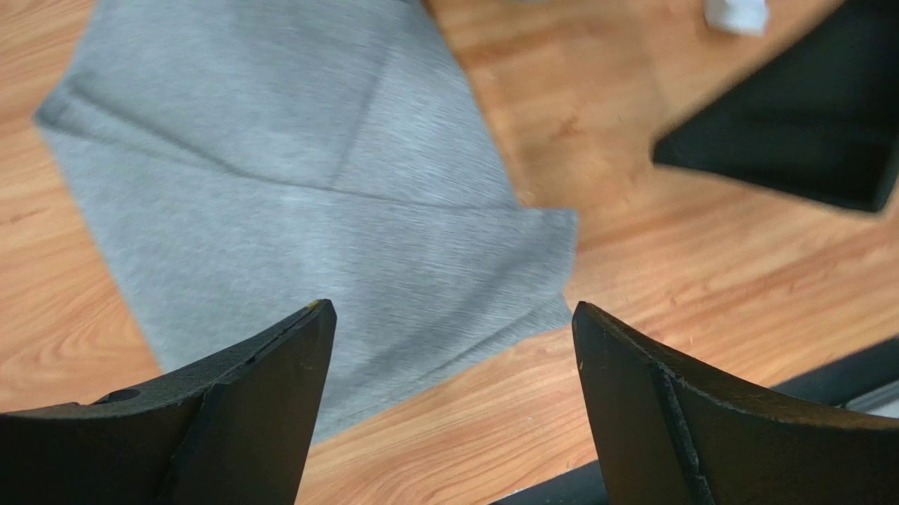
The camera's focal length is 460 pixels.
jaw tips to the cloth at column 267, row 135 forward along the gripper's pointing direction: 15 cm
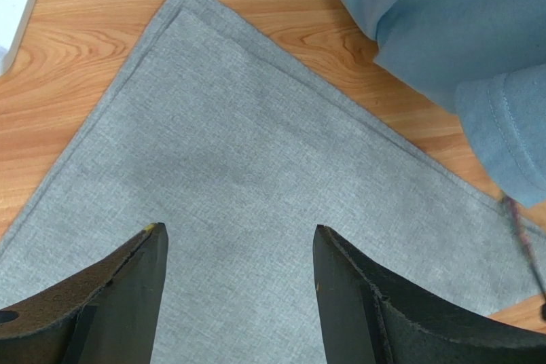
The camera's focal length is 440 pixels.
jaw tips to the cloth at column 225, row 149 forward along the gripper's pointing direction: 18 cm
